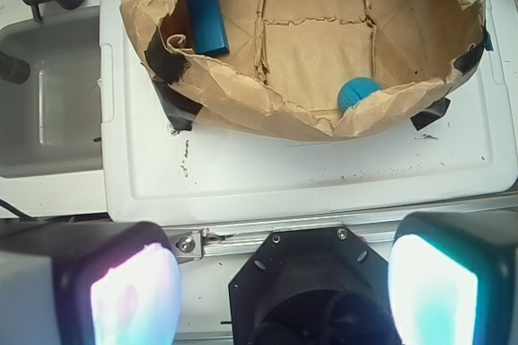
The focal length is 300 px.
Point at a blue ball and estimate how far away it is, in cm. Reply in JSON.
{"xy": [357, 88], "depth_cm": 25.9}
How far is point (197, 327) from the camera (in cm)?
27.2
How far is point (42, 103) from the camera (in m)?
0.337
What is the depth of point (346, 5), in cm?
29.7
